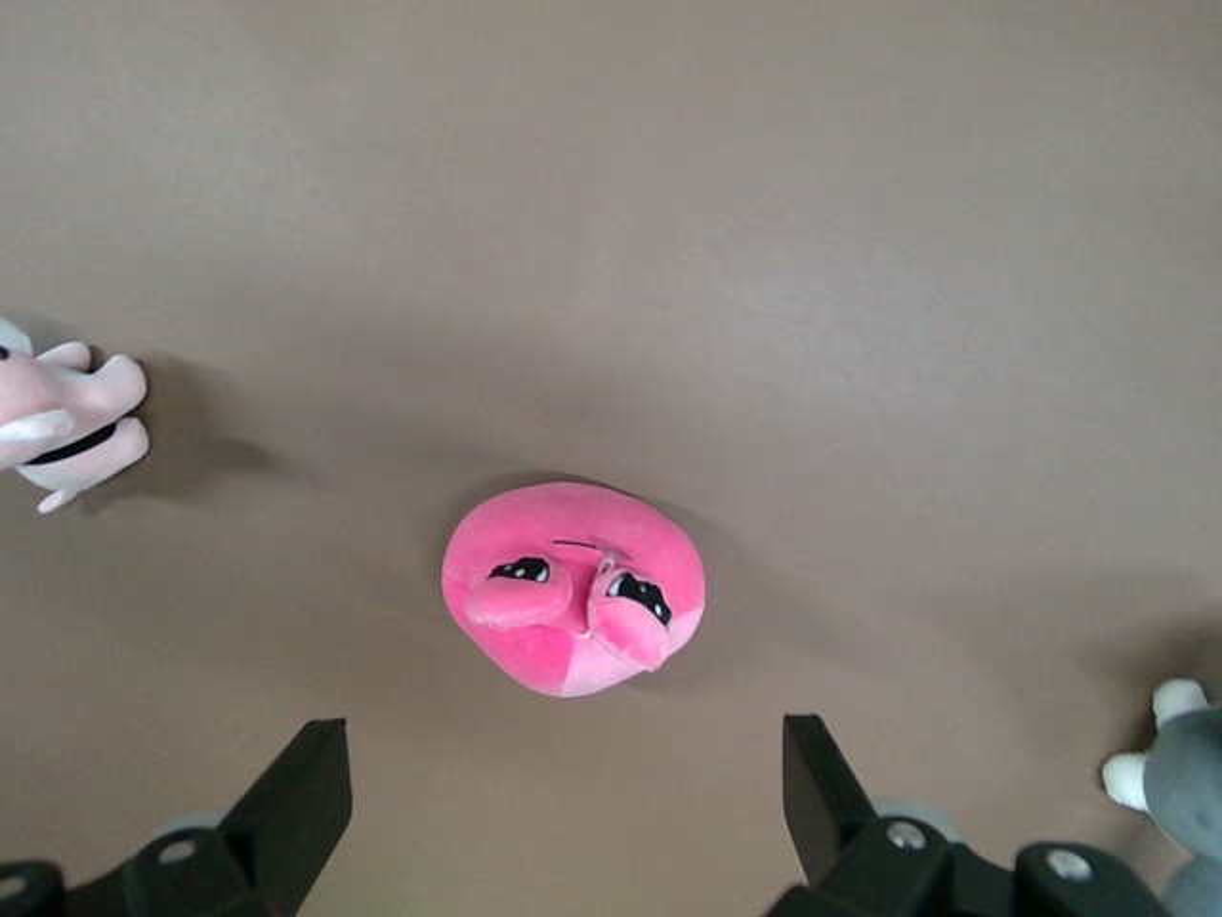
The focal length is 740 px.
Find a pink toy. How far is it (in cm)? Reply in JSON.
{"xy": [573, 587], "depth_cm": 45.8}
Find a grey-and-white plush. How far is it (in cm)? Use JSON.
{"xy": [1184, 784], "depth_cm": 52.1}
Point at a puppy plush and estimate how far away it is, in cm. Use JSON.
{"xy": [67, 426], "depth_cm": 50.9}
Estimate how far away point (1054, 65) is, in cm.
51.6
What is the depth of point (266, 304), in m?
0.602
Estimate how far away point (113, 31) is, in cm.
58.0
